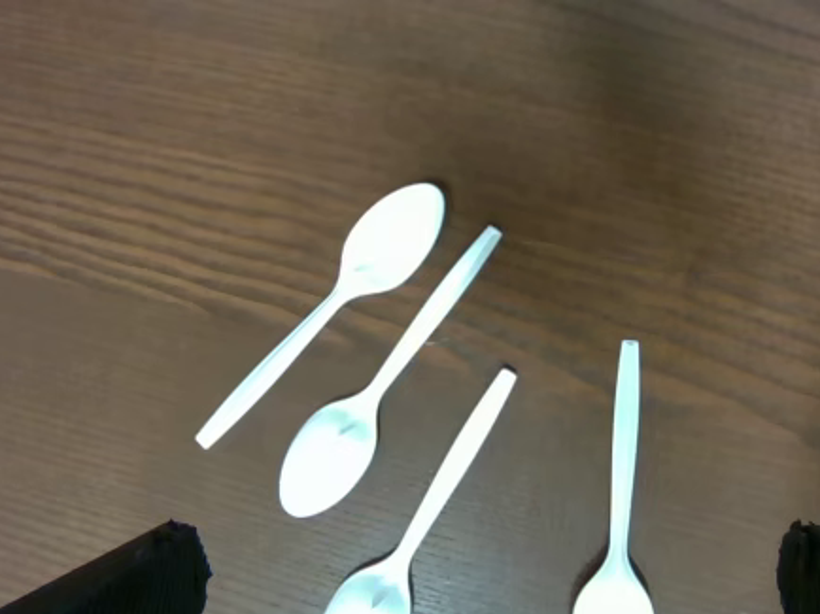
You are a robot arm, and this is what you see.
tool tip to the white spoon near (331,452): 21.2 cm
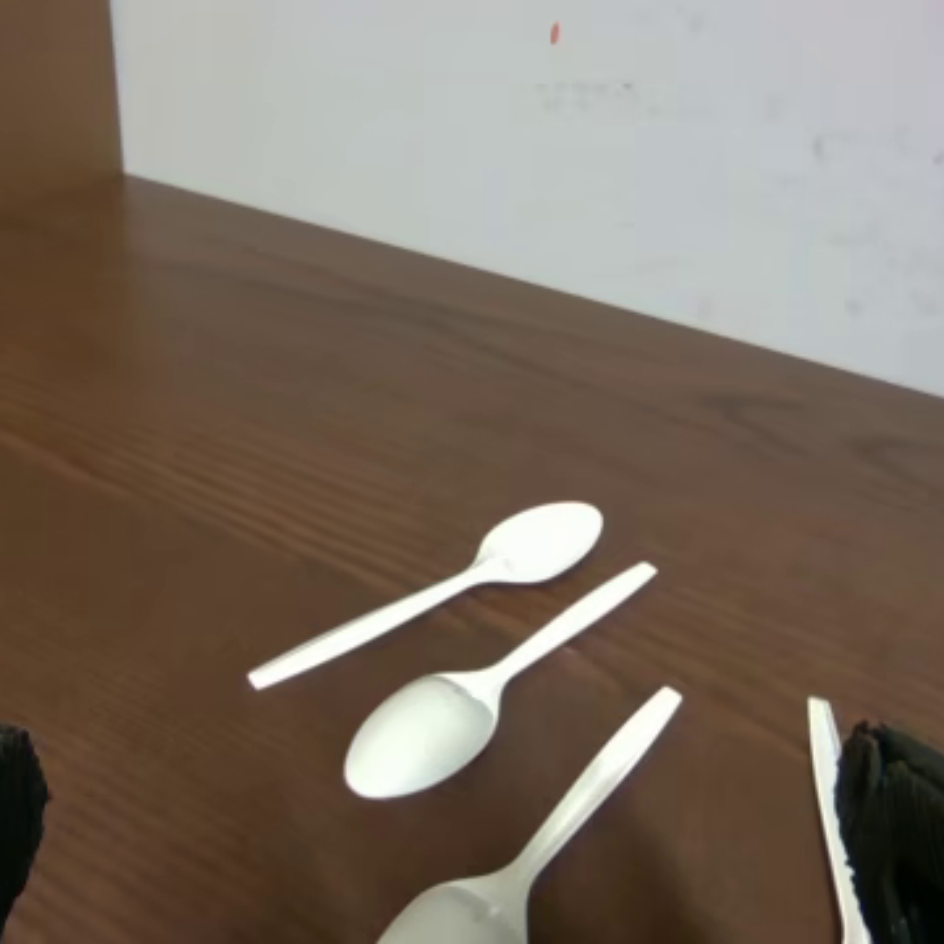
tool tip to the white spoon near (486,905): 17.7 cm
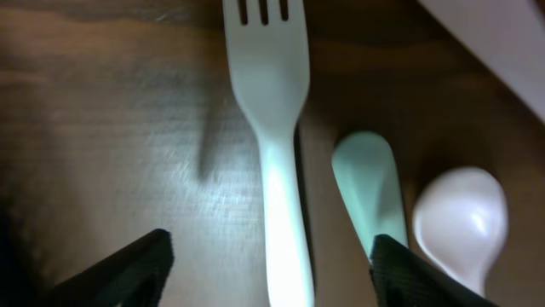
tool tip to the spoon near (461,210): 8.2 cm
